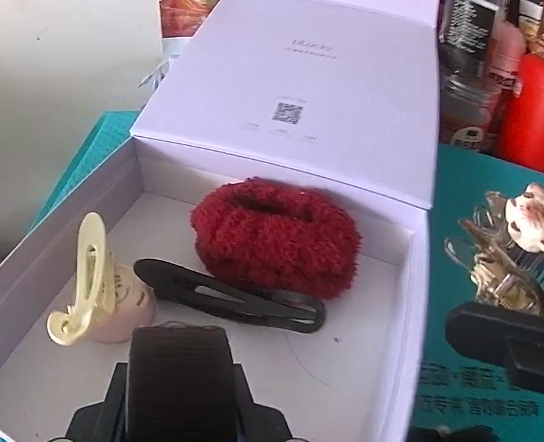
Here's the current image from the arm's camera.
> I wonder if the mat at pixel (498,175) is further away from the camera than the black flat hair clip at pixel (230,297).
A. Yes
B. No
A
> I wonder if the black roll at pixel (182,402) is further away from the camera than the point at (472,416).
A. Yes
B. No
B
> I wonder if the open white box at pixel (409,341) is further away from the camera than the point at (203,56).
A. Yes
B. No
B
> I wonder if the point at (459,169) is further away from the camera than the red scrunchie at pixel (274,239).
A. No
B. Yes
B
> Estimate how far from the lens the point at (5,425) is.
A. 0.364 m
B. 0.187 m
B
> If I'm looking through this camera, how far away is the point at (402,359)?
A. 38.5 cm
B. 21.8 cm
B
